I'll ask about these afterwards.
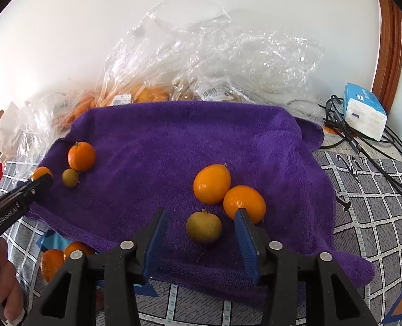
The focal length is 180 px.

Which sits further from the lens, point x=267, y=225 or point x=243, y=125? Point x=243, y=125.
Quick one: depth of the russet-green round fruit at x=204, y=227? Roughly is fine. 0.12 m.
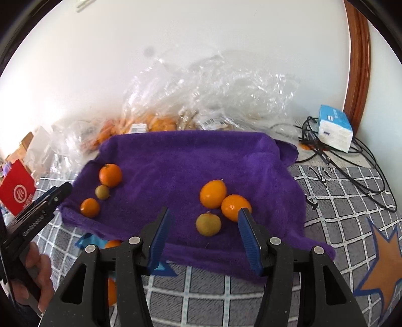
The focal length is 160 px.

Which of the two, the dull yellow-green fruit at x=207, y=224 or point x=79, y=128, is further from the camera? Point x=79, y=128.
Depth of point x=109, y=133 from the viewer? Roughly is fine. 0.37 m.
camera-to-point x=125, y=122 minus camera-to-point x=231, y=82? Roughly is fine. 0.07 m.
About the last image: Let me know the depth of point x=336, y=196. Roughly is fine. 0.18 m.
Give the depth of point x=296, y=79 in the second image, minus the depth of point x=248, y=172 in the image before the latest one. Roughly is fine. 0.07 m.
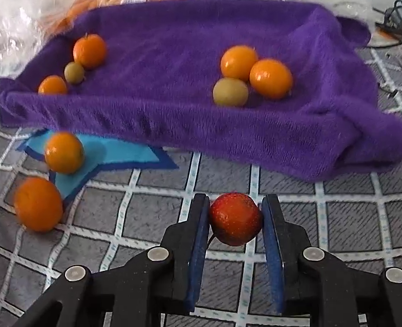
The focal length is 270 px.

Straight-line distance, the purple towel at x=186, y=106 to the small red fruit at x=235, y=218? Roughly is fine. 0.10 m.
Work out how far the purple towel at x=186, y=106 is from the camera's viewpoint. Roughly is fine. 0.18 m.
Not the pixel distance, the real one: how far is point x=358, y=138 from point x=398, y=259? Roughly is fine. 0.08 m.
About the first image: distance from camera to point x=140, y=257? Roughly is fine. 0.07 m.
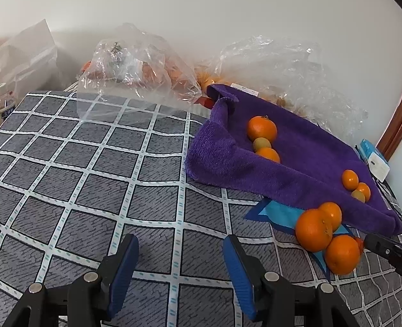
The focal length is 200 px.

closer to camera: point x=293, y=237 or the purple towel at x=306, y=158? Point x=293, y=237.
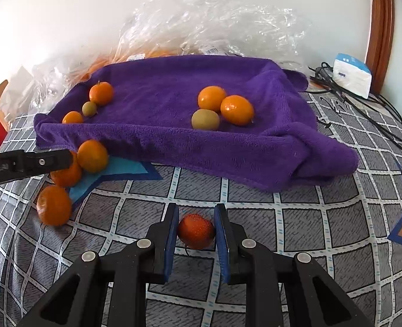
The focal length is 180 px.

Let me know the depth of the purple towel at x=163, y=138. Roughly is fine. 0.15 m.
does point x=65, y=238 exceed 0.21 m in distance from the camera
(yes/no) No.
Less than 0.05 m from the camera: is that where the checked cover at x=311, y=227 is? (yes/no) No.
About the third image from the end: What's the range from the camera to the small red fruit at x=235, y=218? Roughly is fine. 0.10 m.
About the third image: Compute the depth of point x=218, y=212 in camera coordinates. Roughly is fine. 0.11 m.
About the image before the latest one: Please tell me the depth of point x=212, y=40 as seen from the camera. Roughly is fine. 0.40 m.
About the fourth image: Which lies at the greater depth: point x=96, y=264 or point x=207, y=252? Point x=207, y=252.
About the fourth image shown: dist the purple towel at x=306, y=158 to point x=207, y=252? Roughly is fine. 0.24 m.
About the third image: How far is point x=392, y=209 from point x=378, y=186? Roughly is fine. 0.02 m.
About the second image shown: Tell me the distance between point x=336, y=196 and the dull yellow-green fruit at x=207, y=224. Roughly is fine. 0.21 m.
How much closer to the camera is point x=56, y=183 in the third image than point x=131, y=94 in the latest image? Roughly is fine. 0.06 m.
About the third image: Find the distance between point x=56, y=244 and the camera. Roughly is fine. 0.17 m.
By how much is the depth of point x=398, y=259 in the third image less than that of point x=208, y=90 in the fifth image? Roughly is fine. 0.07 m.
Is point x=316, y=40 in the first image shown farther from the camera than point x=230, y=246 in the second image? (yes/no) Yes.
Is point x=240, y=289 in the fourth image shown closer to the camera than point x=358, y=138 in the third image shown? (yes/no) Yes.
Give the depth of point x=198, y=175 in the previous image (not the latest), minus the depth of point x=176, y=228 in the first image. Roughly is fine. 0.03 m.
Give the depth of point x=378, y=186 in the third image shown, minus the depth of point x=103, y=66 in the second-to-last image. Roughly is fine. -0.09 m.
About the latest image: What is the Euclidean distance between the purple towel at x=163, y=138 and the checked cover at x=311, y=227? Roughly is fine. 0.14 m.
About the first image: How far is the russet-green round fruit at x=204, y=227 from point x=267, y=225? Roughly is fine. 0.05 m.
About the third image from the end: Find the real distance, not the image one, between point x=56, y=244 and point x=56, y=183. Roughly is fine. 0.06 m.
